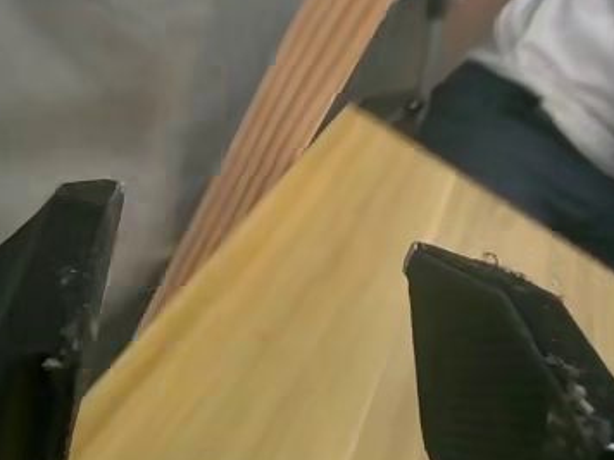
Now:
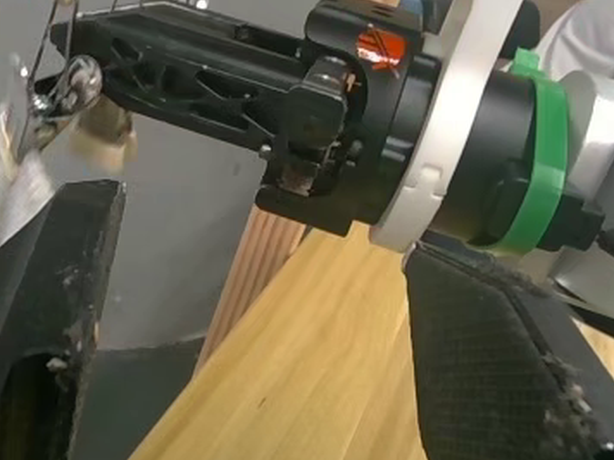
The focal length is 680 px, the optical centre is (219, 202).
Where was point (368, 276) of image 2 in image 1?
[391, 192]
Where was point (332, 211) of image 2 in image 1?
moved
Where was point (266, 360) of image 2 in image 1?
[267, 283]
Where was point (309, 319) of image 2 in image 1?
[320, 238]
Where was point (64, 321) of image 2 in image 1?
on the gripper
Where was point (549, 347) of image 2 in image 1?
on the gripper
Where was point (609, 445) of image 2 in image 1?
on the gripper
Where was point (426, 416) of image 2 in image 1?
on the gripper
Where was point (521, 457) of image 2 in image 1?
on the gripper
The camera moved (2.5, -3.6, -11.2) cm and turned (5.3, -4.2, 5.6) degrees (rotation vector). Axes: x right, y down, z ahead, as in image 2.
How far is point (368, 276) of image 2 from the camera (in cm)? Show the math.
Same point in image 1: (391, 192)
Lens distortion: small
Corrected for the turn = (391, 192) rotated by (-5.3, 4.2, -5.6) degrees = (447, 236)
Disparity in x = 447 - 368 = 79 px
Pixels from centre = 447 - 219 = 228 px
Depth = (focal length * move right - pixels from centre * move ahead) / disparity = (680 * 2.5 - 228 * (-11.2)) / 79 = (1700 - (-2553.6)) / 79 = 4253.6 / 79 = 53.8 cm
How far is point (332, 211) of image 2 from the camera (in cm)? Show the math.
Same point in image 1: it moved, so can't triangulate
Depth by eye: about 17.4 cm
